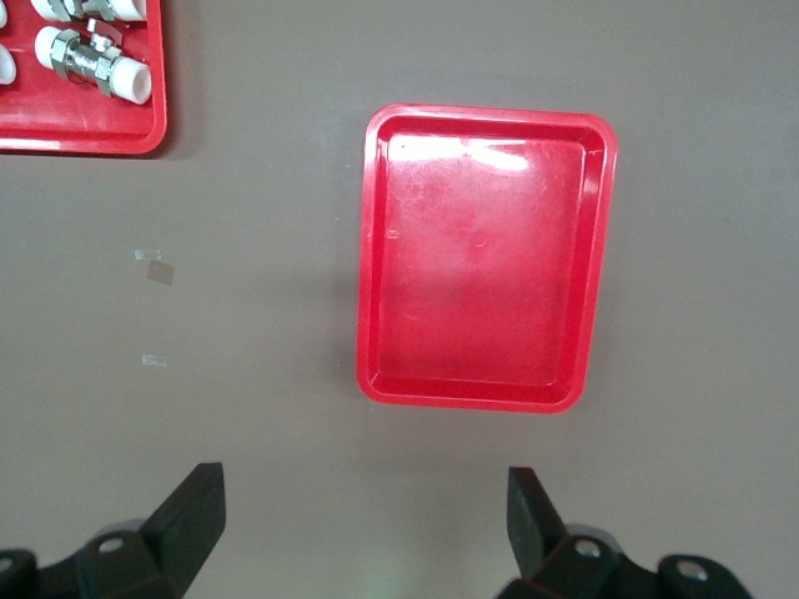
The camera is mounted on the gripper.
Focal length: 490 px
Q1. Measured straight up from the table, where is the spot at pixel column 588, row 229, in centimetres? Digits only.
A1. 1.7

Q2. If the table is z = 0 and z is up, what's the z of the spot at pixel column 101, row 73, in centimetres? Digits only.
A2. 4.8

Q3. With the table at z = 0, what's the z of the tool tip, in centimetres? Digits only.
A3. 41.0

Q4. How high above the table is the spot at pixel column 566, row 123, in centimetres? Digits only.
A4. 3.1

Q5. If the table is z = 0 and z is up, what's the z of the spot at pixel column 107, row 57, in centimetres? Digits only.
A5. 4.3

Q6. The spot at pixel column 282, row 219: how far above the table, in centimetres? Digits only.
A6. 0.0

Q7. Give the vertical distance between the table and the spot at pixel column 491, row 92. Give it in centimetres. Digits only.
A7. 0.0

